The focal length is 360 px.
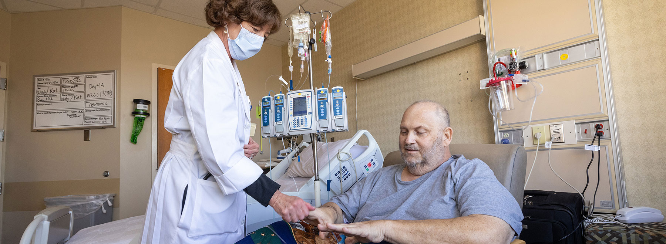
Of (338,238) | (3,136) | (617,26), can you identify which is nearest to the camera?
(338,238)

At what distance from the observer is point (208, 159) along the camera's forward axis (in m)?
1.06

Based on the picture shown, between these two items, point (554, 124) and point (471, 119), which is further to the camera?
point (471, 119)

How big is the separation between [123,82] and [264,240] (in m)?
3.30

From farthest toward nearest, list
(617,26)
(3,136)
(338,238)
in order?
(3,136) > (617,26) > (338,238)

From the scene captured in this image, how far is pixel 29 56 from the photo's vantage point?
3738 millimetres

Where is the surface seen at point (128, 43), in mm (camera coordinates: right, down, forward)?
(-2180, -834, 3799)

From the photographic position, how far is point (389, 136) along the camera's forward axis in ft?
11.0

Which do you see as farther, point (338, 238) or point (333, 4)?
point (333, 4)

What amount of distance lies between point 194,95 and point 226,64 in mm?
167

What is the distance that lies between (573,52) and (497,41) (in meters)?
0.48

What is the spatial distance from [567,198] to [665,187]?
0.54 m

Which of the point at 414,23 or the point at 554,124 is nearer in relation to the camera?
the point at 554,124

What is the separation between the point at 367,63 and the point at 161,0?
225 centimetres

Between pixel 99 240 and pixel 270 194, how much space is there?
111cm

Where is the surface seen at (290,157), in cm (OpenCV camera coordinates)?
(-35, 29, 292)

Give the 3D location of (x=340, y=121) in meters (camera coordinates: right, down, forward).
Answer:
(0.04, 0.00, 1.81)

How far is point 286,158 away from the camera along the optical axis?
114 inches

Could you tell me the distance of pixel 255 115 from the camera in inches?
190

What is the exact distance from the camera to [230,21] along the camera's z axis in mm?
1287

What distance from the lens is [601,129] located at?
2020 mm

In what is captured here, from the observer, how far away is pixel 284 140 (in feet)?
15.4

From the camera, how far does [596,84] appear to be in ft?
6.65
